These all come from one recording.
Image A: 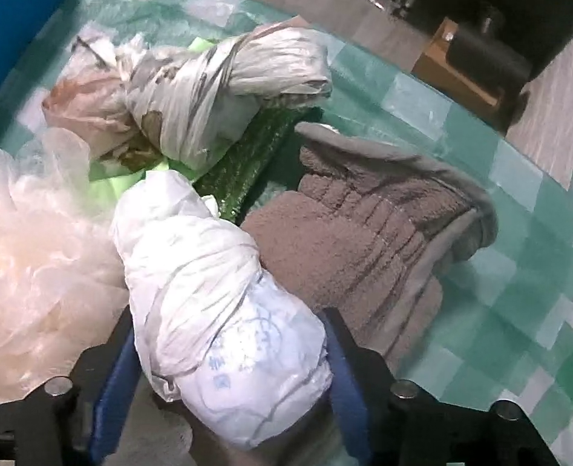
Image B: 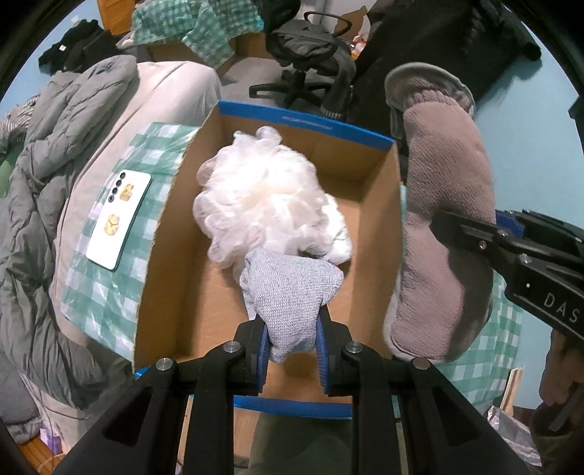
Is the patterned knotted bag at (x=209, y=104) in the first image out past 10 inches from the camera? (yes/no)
no
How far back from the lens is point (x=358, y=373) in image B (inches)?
approx. 2.5 inches
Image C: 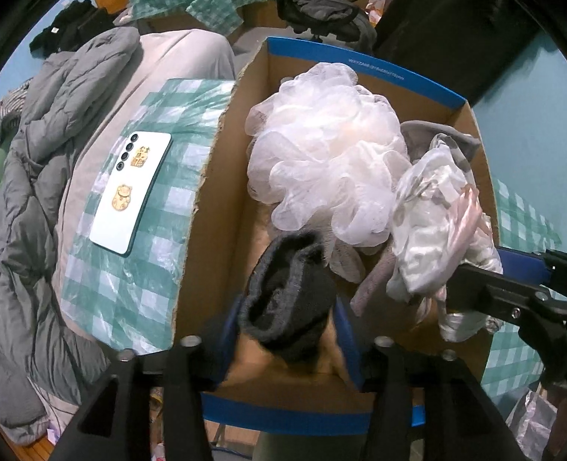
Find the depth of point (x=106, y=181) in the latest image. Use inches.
approx. 9.2 inches
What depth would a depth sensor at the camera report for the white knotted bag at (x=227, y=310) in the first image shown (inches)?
approx. 3.5 inches
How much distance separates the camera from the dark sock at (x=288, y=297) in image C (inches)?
approx. 3.5 inches
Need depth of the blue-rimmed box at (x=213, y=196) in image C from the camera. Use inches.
approx. 5.5 inches
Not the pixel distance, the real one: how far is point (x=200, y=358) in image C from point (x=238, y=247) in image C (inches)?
approx. 6.3 inches
